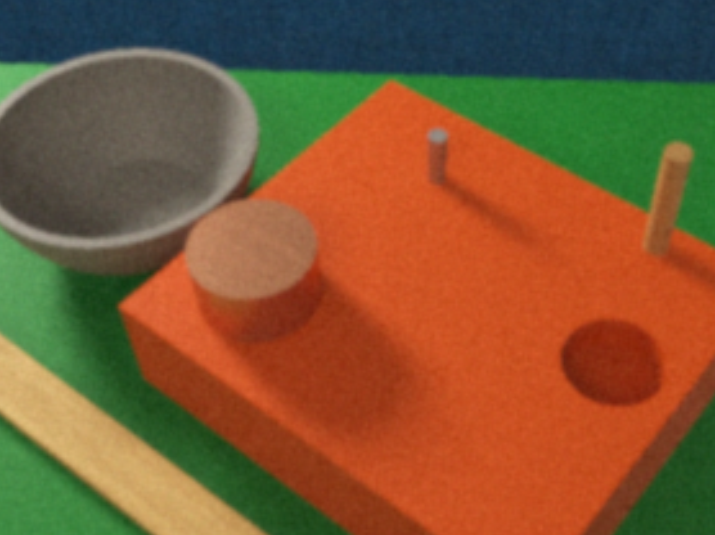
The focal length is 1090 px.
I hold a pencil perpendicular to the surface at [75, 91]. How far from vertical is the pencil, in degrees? 74 deg
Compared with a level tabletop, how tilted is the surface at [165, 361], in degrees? 90 deg
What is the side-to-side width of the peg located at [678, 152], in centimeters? 0.8 centimetres
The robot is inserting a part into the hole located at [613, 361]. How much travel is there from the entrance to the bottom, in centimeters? 1.4 centimetres
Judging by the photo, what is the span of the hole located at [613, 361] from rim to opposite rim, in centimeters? 3.2 centimetres
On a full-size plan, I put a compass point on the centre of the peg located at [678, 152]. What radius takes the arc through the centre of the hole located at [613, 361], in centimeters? 5.0 centimetres
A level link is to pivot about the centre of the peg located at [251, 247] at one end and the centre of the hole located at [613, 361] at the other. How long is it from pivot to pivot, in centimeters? 11.3 centimetres
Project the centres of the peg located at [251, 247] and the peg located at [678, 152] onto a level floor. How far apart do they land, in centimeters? 13.0 centimetres
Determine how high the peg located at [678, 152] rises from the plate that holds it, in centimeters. 4.3 centimetres
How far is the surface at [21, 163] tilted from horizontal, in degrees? 63 deg
